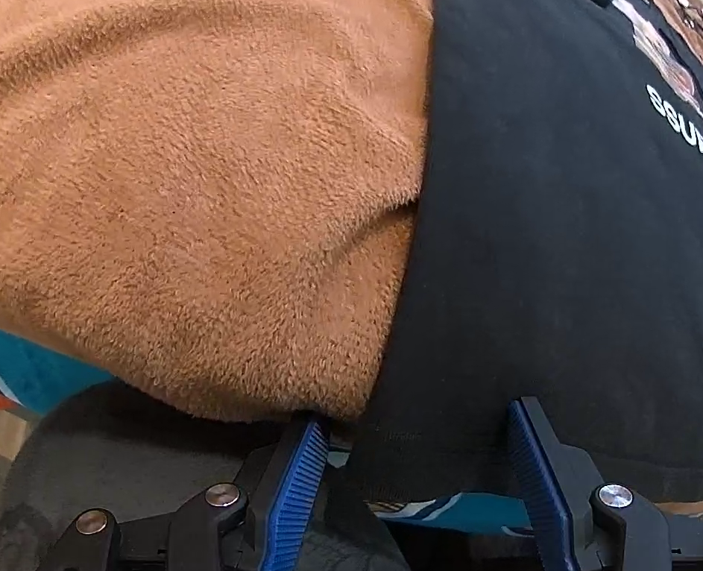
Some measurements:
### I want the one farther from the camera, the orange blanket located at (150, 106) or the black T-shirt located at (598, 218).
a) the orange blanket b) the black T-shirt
b)

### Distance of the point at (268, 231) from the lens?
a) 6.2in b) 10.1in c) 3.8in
c)

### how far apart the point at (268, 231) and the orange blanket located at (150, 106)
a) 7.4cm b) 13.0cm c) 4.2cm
c)

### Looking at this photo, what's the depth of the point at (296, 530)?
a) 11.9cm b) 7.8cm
b)

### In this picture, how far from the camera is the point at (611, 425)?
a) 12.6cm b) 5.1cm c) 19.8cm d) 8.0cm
a)

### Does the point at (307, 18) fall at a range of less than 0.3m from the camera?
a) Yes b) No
a)

